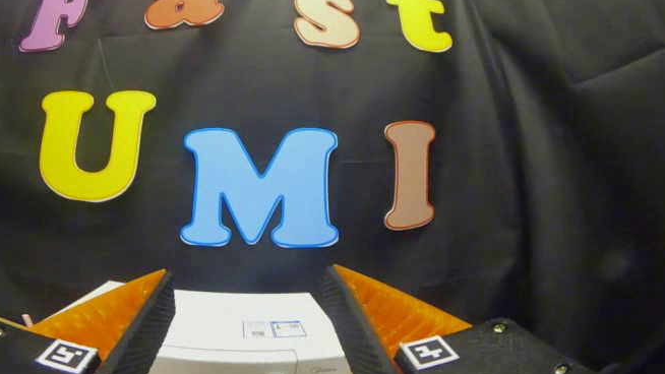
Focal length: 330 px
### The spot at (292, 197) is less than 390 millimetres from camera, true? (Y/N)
N

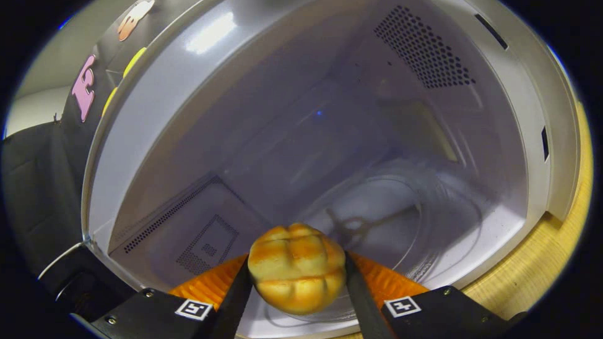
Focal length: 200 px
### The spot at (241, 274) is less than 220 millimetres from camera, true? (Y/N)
Y

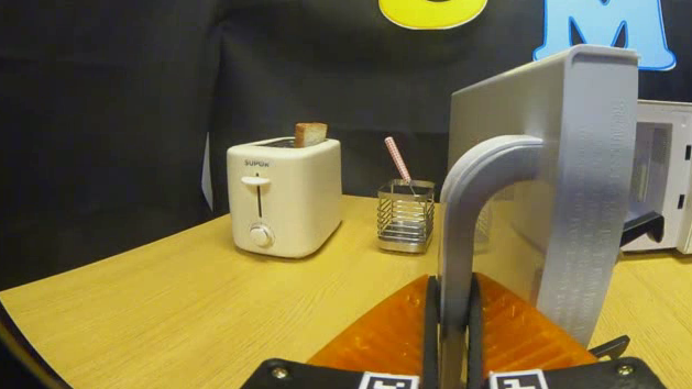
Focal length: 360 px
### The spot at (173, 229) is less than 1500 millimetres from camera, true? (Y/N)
Y

